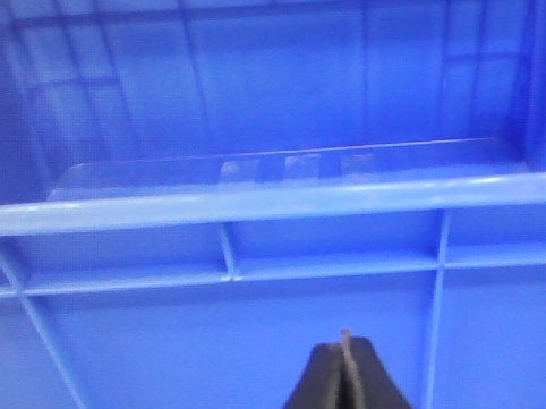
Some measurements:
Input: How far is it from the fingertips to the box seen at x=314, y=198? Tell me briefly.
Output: Around 2.4 inches, I'd say.
